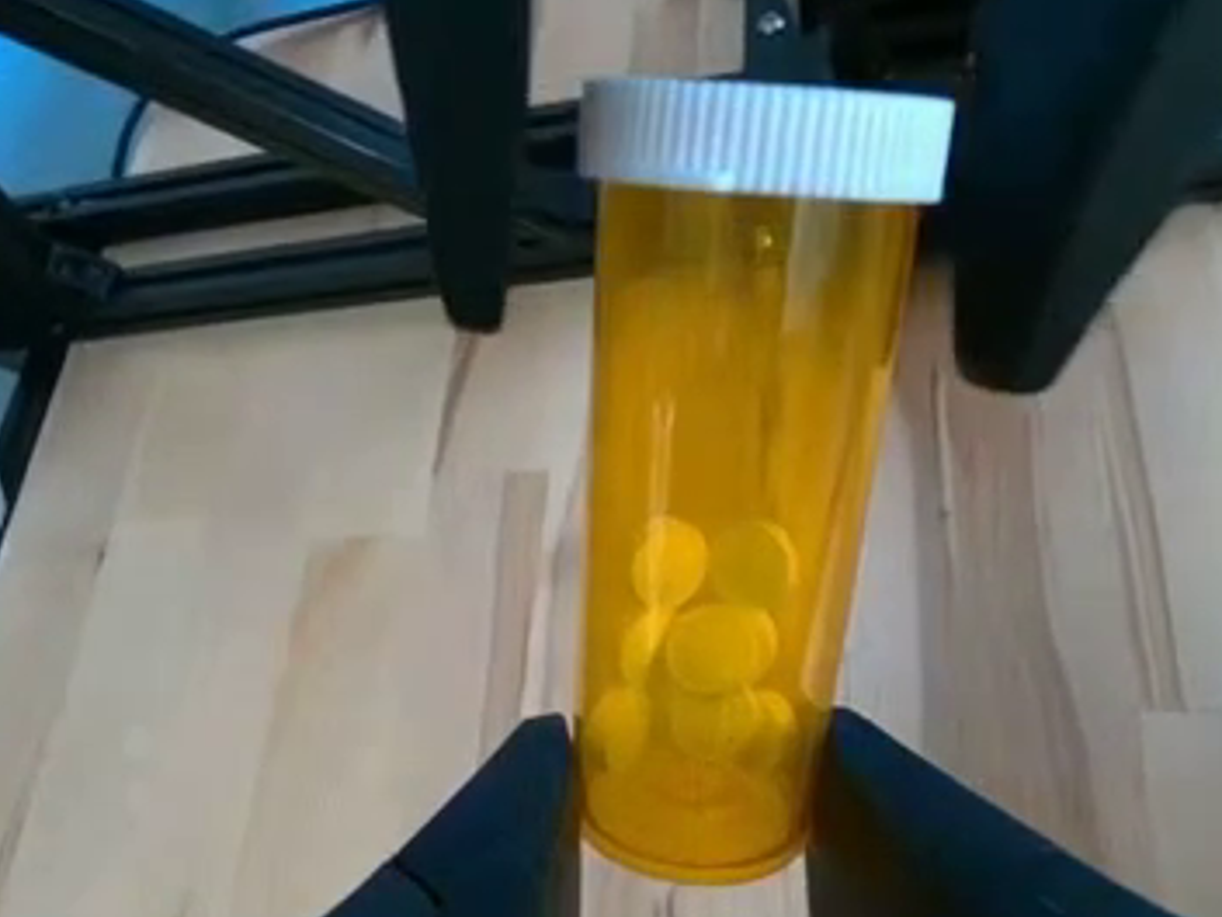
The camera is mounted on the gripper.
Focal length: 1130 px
End to end, the white cap spans about 1.1 inches.
The white cap is at a depth of 3.1 inches.
